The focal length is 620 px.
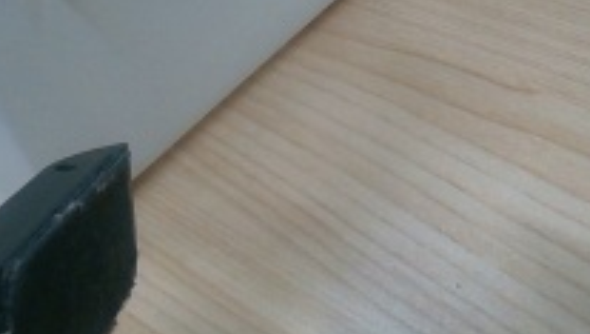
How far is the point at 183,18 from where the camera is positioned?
0.156m

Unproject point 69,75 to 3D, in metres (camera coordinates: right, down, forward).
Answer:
(-0.049, -0.020, 0.136)

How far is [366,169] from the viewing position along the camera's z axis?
165 mm

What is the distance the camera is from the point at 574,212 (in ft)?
0.482

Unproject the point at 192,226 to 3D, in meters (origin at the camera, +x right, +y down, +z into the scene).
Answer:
(-0.026, 0.015, 0.160)

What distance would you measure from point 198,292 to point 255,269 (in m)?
0.014

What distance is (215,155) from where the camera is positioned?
0.578 feet

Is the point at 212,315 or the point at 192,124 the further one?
the point at 192,124

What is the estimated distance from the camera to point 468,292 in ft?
0.448

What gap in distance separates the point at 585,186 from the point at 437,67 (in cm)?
6.0

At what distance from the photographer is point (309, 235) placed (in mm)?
153

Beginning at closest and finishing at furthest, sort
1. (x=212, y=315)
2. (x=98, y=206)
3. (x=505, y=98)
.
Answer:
1. (x=98, y=206)
2. (x=212, y=315)
3. (x=505, y=98)

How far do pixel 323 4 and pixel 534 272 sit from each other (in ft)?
0.376

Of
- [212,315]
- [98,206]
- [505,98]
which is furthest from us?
[505,98]

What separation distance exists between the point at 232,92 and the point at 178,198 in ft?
0.141

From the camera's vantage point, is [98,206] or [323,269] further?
[323,269]

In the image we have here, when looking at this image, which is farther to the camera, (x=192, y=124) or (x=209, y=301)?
(x=192, y=124)

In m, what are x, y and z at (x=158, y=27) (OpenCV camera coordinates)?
(-0.033, -0.034, 0.150)

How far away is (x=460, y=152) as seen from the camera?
16.5cm

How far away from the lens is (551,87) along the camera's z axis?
0.178 m

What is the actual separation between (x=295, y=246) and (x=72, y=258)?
8.0 cm

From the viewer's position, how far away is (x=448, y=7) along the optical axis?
0.212 metres

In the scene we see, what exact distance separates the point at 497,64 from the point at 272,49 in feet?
0.229
